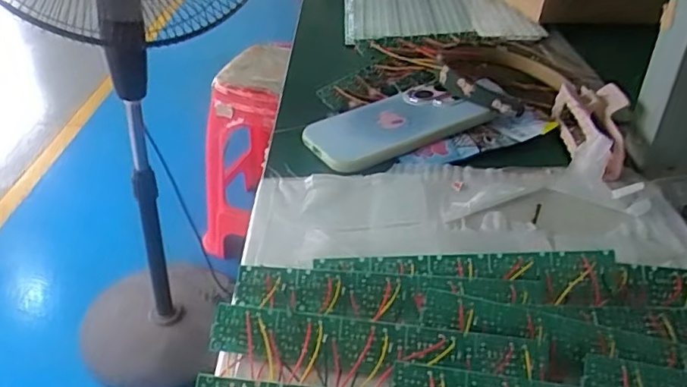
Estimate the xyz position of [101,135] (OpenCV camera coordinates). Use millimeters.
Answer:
(-765, -183, 1825)

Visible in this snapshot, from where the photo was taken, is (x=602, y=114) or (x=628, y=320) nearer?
(x=628, y=320)

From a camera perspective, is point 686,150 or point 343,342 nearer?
point 343,342

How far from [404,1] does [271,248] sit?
61.9cm

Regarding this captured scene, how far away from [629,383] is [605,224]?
0.153 meters

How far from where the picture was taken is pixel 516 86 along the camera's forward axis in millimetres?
592

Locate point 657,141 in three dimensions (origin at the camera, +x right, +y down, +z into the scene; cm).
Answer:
(24.2, -4.0, 44.4)

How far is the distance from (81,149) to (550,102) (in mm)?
1654

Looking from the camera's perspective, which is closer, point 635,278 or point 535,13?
point 635,278

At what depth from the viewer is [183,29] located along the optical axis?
2.601 feet

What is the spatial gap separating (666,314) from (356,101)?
337mm

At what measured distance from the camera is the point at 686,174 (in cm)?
44.8

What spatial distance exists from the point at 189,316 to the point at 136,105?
1.684 feet

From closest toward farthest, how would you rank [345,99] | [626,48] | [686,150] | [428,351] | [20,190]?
[428,351], [686,150], [345,99], [626,48], [20,190]

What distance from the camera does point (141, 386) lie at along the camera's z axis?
118.0 centimetres

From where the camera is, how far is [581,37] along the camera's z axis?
719mm

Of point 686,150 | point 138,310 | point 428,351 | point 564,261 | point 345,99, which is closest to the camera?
point 428,351

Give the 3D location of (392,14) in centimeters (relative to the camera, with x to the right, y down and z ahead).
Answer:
(7.7, -28.0, 90.5)

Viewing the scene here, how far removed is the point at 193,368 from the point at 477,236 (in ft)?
3.054

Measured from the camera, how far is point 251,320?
314 mm

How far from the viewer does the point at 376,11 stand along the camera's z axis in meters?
0.916

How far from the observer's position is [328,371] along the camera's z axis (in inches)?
11.85

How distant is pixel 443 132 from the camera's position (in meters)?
0.490
